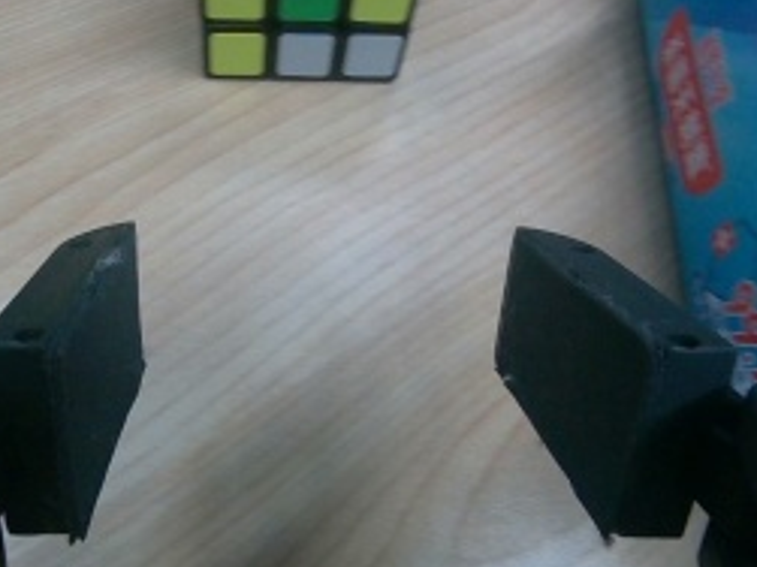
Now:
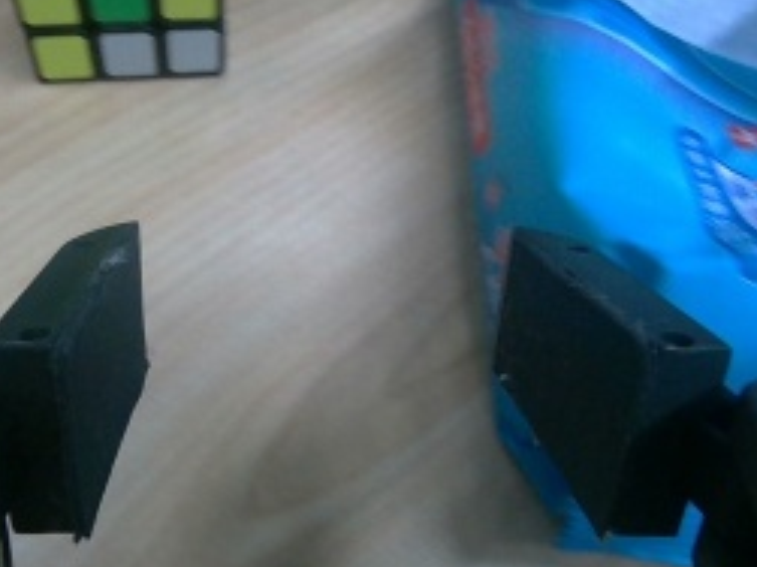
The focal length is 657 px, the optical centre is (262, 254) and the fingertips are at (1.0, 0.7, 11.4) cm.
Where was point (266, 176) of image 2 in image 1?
[448, 195]
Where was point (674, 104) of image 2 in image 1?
out of view
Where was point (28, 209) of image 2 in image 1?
[203, 213]
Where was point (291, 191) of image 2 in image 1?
[474, 213]
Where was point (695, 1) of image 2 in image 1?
out of view
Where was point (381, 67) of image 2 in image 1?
[560, 83]
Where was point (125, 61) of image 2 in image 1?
[299, 61]
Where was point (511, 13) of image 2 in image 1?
[750, 40]
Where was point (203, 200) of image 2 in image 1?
[382, 217]
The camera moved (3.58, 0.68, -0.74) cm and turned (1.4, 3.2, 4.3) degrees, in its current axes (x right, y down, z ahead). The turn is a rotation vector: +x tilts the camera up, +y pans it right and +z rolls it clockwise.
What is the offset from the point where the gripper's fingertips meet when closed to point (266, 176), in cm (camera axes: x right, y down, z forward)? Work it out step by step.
Same point in image 1: (448, 195)
Lens distortion: small
Corrected for the turn = (448, 195) rotated by (-1.4, -3.2, -4.3) degrees = (404, 200)
Parallax in x = 404 − 266 = 138 px
Pixels from centre = 404 − 262 = 142 px
Depth = (focal length × move right − pixels from centre × move ahead) / parallax = (657 × 3.58 − 142 × (-0.74)) / 138 = (2352.06 − (-105.08)) / 138 = 2457.14 / 138 = 17.8 cm
Right of the camera = (x − centre x) × depth / focal length = (266 − 262) × 17.8 / 657 = 0.1 cm
Down from the camera = (y − centre y) × depth / focal length = (176 − 254) × 17.8 / 657 = -2.1 cm
From the fingertips = (right, down, depth) − fingertips = (0.1, -2.1, 17.8) − (1.0, 0.7, 11.4) = (-0.9, -2.8, 6.4) cm
Is that point where the fingertips would close? no
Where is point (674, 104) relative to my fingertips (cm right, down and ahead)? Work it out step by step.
Same point in image 1: out of view, so can't triangulate
Estimated depth ≈ 12.0 cm
Right of the camera = (x − centre x) × depth / focal length = (674 − 262) × 12.0 / 657 = 7.5 cm
Down from the camera = (y − centre y) × depth / focal length = (104 − 254) × 12.0 / 657 = -2.7 cm
From the fingertips = (right, down, depth) − fingertips = (7.5, -2.7, 12.0) − (1.0, 0.7, 11.4) = (6.5, -3.4, 0.6) cm
Is that point where the fingertips would close? no
